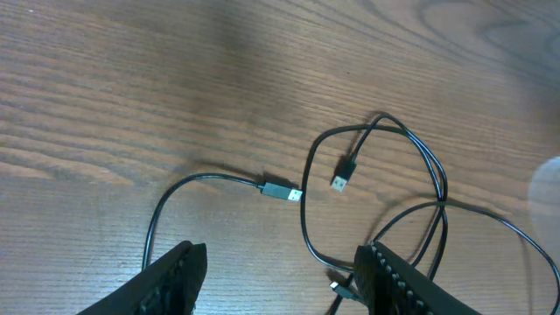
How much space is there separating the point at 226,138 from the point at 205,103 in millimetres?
38

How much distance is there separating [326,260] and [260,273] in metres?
0.069

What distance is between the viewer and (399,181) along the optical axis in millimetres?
322

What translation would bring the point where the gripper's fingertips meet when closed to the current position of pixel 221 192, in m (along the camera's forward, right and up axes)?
(0.168, -0.055, 0.002)

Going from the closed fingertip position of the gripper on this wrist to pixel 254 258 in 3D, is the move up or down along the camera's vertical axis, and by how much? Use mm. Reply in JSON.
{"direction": "down", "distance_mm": 60}

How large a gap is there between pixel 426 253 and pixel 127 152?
0.329 metres

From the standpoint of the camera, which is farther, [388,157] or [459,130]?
[459,130]

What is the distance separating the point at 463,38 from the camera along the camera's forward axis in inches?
14.86

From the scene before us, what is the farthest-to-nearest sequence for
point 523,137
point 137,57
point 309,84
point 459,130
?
point 523,137 > point 459,130 > point 309,84 > point 137,57

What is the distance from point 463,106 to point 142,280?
0.411 meters

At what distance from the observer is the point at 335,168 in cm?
30.0

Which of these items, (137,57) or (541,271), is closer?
(137,57)

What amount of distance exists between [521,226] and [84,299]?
19.57 inches

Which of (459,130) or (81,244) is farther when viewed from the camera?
(459,130)

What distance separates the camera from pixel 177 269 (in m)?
0.081

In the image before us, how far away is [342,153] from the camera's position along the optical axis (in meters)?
0.305

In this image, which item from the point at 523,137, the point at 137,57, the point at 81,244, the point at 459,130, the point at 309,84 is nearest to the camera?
the point at 81,244

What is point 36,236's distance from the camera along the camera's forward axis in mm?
218

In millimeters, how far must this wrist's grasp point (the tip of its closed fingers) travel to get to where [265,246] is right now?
182

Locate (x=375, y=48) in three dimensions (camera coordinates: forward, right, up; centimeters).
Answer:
(33.2, 11.0, 12.8)

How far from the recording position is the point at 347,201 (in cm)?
30.0

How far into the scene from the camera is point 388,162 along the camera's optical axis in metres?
0.321

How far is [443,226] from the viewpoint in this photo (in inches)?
13.18

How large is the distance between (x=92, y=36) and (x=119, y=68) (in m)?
0.035

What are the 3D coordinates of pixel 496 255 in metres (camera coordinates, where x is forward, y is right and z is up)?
(0.355, 0.270, -0.123)

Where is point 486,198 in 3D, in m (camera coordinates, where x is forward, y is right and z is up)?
(0.359, 0.260, -0.051)

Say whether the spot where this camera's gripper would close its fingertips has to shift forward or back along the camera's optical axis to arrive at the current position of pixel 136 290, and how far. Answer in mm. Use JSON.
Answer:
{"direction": "back", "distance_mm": 31}
